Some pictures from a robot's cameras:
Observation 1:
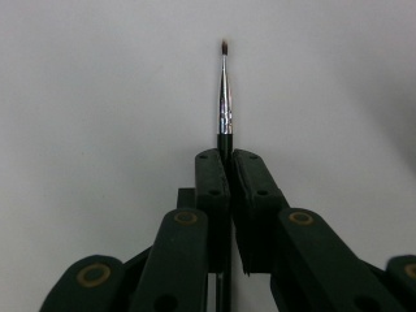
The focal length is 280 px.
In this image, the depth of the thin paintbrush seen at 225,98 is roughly 0.110m.
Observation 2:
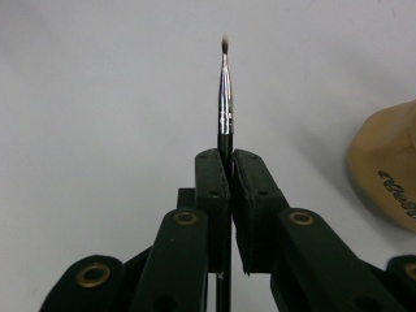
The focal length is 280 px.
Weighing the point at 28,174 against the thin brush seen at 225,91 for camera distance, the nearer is the thin brush seen at 225,91.
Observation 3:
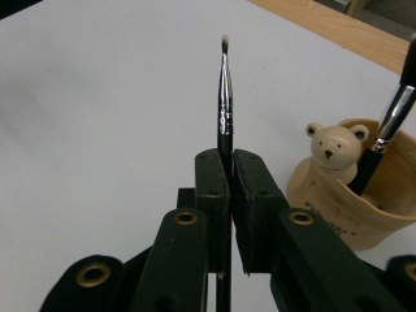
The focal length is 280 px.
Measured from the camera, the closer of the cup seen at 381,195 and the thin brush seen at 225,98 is the thin brush.
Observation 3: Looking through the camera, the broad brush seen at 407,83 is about 0.177m away.
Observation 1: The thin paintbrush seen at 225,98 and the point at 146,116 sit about 0.032m from each other.
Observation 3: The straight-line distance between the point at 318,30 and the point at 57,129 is 0.370m.
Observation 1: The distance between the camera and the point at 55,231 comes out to 0.109m.
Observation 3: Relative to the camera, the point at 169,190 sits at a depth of 0.261m.
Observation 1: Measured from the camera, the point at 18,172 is 0.109m away.
